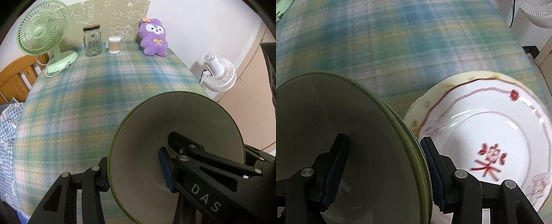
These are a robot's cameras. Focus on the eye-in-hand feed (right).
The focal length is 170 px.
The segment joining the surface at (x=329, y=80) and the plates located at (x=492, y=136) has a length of 0.18m.
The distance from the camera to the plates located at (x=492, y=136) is 0.19m.
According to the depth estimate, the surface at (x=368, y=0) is 0.31m from the camera.
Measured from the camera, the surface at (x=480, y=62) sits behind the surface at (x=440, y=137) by 0.08m.
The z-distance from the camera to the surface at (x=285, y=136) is 0.10m.
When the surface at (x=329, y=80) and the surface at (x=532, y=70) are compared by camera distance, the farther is the surface at (x=532, y=70).
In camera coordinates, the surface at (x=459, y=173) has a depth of 0.08m.
